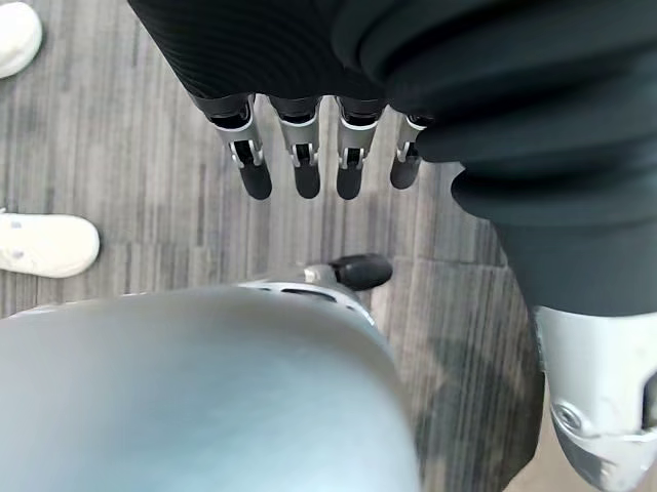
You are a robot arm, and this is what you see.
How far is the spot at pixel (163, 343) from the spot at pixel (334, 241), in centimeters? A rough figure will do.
44
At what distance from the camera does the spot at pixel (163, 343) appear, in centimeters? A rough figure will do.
13
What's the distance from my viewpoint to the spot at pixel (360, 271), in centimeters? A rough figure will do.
54
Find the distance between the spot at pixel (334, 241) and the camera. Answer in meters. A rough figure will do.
0.56
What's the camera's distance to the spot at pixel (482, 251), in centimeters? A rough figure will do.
57
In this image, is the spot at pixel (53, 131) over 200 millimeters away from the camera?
Yes.
